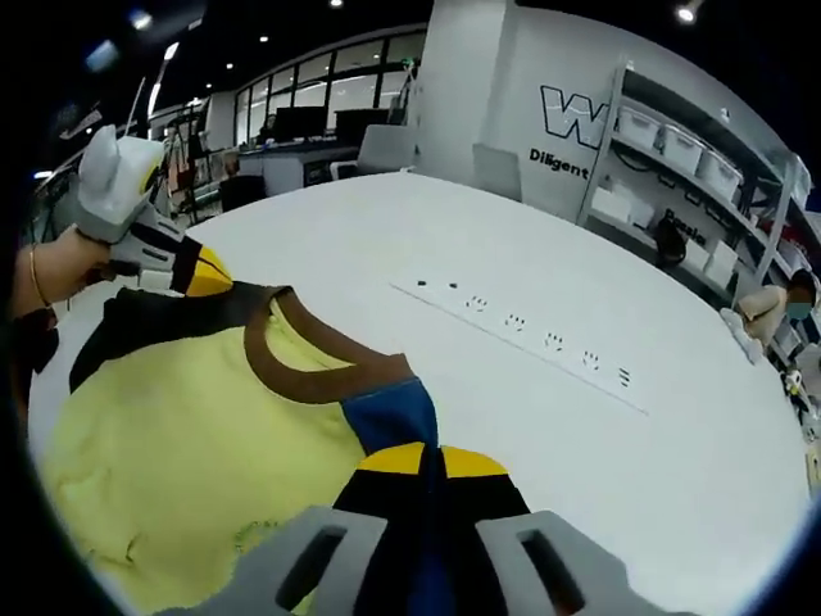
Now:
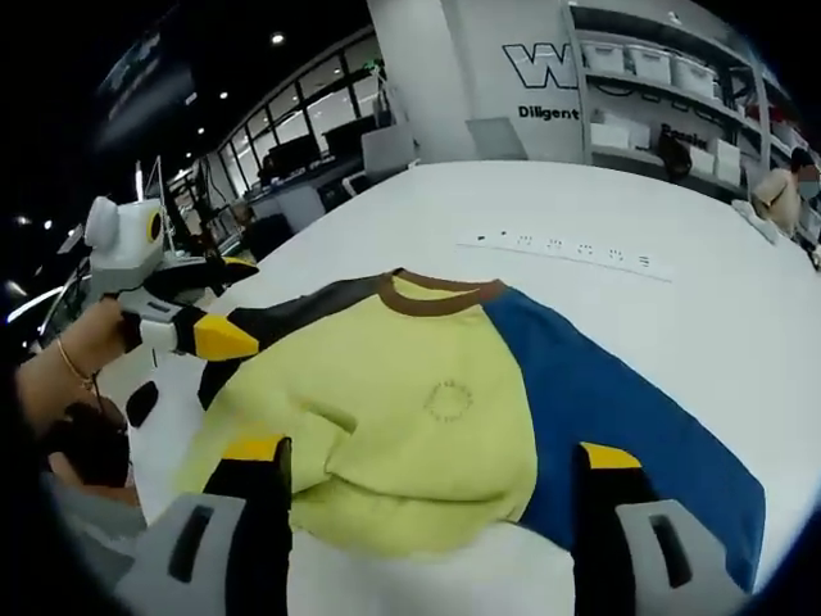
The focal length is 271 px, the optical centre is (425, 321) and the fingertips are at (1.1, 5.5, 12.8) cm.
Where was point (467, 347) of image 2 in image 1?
[308, 470]
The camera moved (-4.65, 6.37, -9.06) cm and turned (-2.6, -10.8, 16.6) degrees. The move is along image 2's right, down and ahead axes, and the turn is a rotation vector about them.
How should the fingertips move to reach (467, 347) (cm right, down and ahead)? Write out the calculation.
In image 1: (308, 470)
Lens distortion: too large to triangulate
Estimated depth ≈ 21.9 cm
Right of the camera = (x - centre x) · depth / focal length = (467 - 425) · 21.9 / 271 = 3.4 cm
Down from the camera = (y - centre y) · depth / focal length = (347 - 321) · 21.9 / 271 = 2.1 cm
Offset = (right, down, depth) - fingertips = (3.4, 2.1, 21.9) - (1.1, 5.5, 12.8) = (2.3, -3.4, 9.1) cm
Would closing now pinch that exact spot? no
